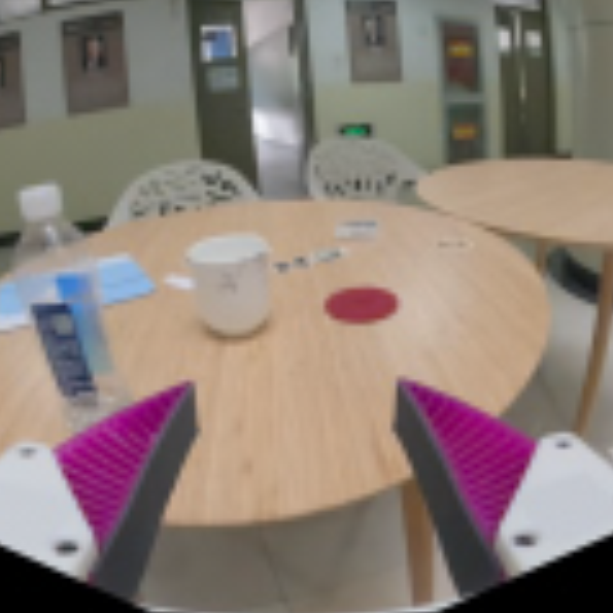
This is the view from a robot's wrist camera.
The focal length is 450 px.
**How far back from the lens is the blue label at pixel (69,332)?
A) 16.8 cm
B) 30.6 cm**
B) 30.6 cm

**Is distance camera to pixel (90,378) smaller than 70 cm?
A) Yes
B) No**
A) Yes

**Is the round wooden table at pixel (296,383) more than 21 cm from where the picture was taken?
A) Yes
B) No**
A) Yes

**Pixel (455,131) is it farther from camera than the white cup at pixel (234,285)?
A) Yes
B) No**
A) Yes

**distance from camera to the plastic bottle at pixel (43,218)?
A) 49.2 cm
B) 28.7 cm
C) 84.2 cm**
B) 28.7 cm

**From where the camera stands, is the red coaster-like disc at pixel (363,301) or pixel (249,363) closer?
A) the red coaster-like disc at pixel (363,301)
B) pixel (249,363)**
B) pixel (249,363)

